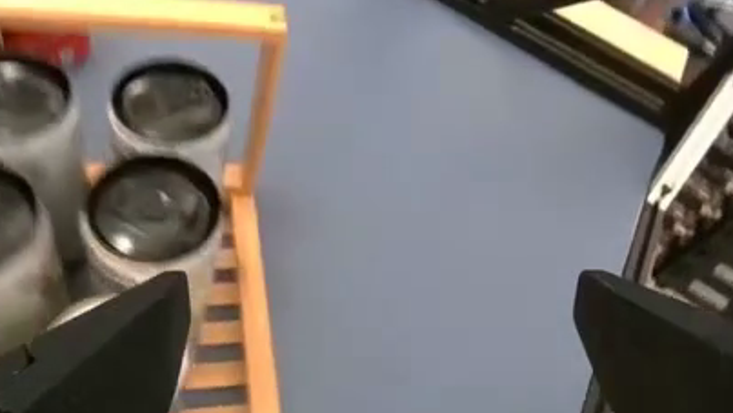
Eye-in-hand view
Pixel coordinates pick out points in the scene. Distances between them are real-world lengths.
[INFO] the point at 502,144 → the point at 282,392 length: 33 centimetres.
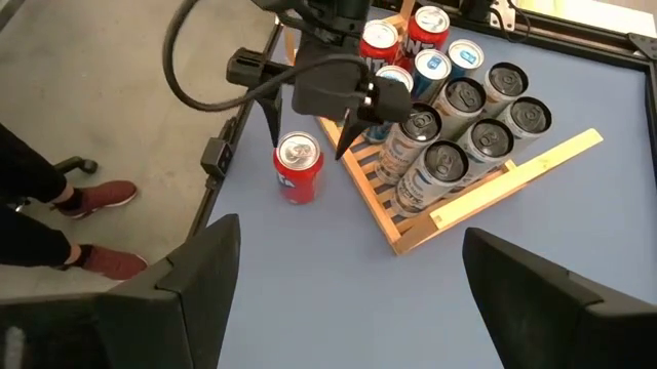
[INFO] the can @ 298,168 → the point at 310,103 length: 11 centimetres.
